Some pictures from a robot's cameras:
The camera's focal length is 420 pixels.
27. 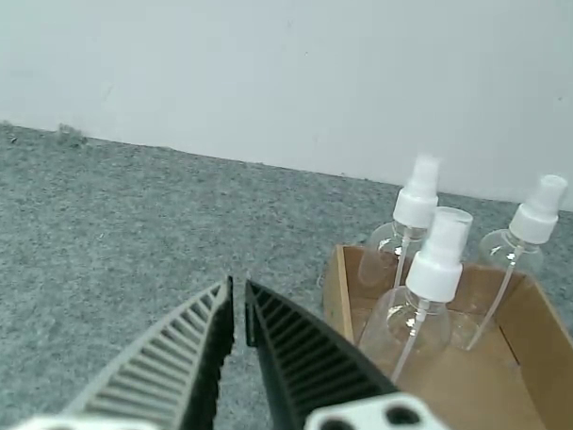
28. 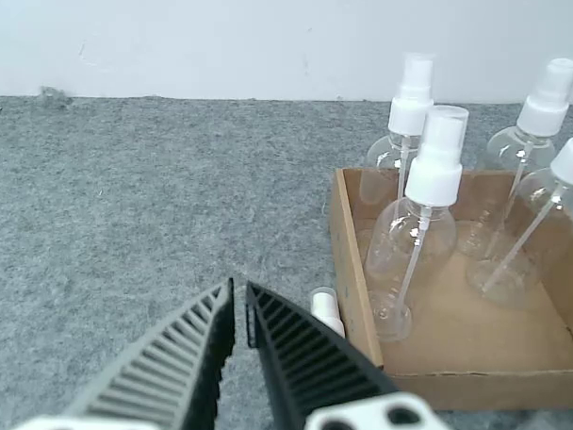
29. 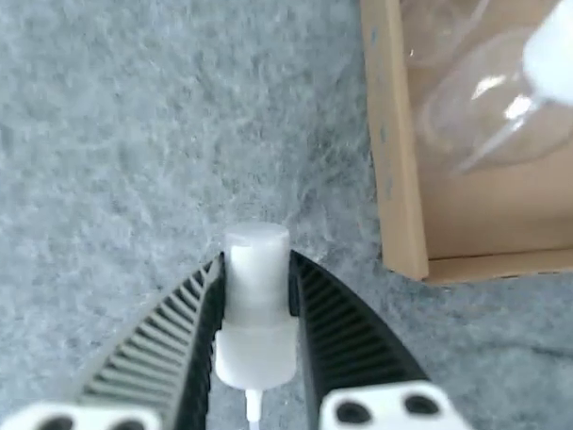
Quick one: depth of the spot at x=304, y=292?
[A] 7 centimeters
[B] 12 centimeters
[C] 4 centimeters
B
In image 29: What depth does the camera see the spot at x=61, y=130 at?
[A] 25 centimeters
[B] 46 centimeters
A
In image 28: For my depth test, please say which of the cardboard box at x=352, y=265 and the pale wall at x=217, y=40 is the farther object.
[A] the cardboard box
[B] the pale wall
B
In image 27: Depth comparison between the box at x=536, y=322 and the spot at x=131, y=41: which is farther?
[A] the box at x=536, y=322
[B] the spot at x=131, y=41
B
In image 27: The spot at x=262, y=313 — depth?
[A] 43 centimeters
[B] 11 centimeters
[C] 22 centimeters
B
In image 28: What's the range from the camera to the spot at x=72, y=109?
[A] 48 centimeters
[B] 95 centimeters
A
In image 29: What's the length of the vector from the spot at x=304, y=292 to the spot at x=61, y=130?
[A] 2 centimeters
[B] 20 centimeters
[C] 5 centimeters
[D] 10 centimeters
B
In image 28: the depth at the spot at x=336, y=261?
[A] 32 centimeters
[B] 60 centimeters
A
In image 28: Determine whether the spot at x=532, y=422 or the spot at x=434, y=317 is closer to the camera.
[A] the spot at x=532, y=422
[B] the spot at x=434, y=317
A
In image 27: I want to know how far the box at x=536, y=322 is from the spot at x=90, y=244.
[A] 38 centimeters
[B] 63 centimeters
A
